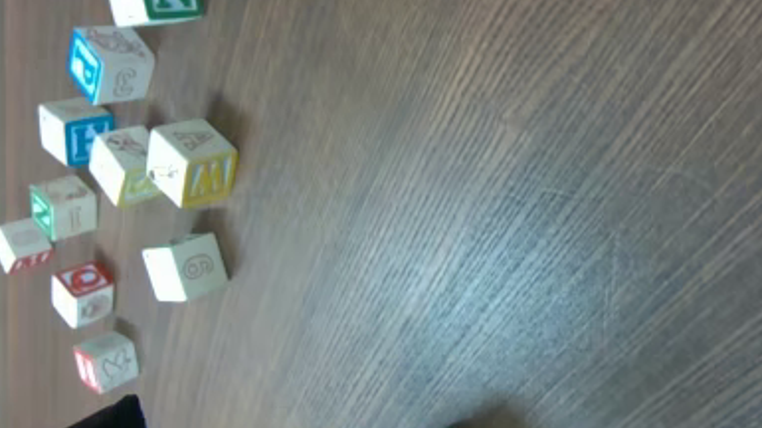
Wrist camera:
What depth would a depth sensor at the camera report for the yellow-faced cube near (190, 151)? 12.1 in
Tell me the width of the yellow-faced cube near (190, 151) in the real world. 1.7 in
